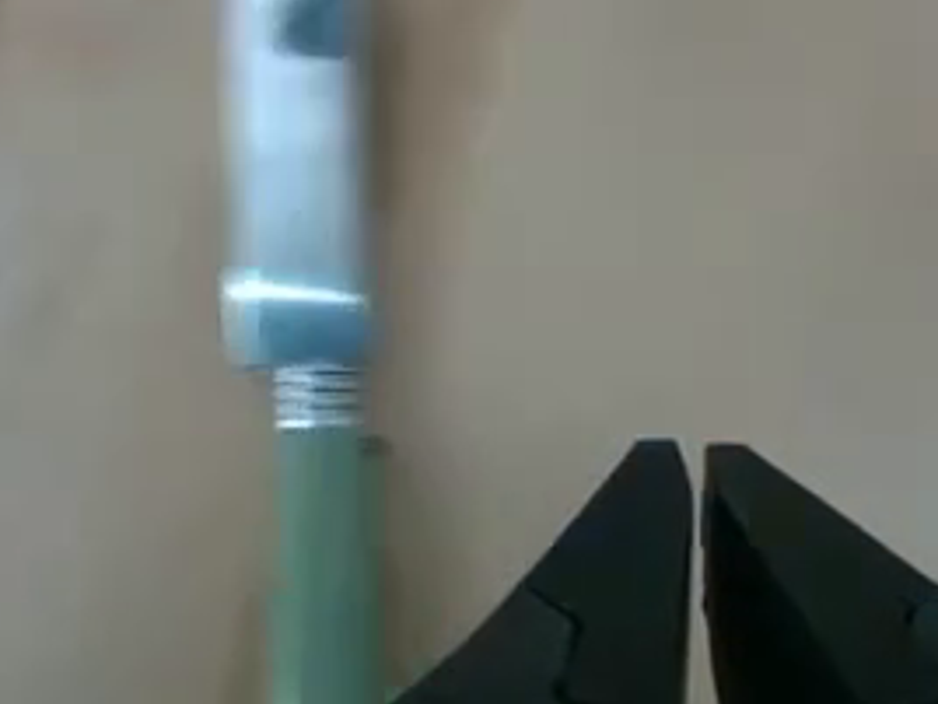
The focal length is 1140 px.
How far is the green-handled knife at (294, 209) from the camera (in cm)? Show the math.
True size ≈ 2.0 cm
Edges: (233, 211), (366, 207)
Size in pixels = sqrt((366 - 233)^2 + (211 - 207)^2) = 133 px
Depth = focal length * true size / size in pixels = 1140 * 2.0 / 133 = 17.1 cm
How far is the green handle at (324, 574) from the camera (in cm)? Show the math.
True size ≈ 1.3 cm
Edges: (278, 574), (379, 574)
Size in pixels = 379 - 278 = 101 px
Depth = focal length * true size / size in pixels = 1140 * 1.3 / 101 = 14.7 cm
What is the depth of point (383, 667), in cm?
14.9
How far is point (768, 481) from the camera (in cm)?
9.5
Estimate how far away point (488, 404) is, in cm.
15.8
